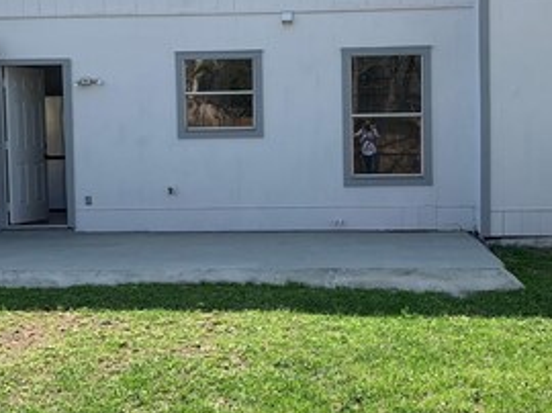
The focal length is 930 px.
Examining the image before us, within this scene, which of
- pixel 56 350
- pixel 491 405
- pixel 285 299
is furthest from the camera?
pixel 285 299

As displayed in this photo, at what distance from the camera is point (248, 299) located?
760 cm

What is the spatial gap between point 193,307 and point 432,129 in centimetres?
510

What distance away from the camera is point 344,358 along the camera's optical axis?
18.7 ft

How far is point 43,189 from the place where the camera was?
13.1 m

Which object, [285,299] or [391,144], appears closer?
[285,299]

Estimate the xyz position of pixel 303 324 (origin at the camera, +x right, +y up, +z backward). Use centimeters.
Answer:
(20, -84, -669)

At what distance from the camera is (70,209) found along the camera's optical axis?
1197 cm

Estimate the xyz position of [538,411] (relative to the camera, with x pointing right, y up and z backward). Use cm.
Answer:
(131, -103, -465)

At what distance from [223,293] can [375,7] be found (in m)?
4.96

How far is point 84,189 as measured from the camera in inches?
468

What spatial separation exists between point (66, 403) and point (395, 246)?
18.7 feet

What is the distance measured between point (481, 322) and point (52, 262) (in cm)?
461

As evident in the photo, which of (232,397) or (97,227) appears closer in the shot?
(232,397)

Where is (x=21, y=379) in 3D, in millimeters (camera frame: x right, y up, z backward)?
(-1483, -1006, -5471)

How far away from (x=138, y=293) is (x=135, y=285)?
393mm

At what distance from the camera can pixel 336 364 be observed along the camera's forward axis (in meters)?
5.57

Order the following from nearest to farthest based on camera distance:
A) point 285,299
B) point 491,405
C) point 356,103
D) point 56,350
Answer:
point 491,405 → point 56,350 → point 285,299 → point 356,103

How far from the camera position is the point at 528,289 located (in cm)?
792

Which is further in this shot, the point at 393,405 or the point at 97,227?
the point at 97,227

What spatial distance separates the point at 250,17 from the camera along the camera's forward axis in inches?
452

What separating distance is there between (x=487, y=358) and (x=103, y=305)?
3.27m

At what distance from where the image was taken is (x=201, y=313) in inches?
280
